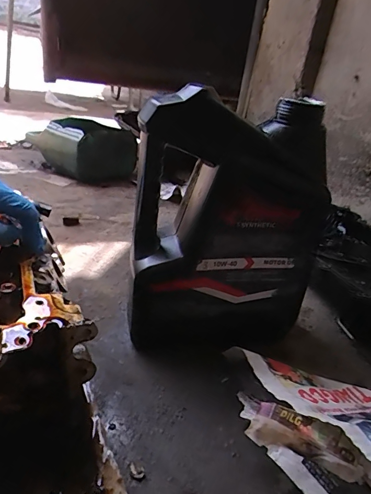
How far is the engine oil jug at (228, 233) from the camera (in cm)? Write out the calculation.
Edges: (207, 87), (207, 336)
Real span ≈ 28.3 cm
Span in the image = 336 − 87 = 249 px
Focal length ≈ 390 px
Distance = focal length × real span ÷ span in the image = 390 × 28.3 ÷ 249 = 44.3 cm
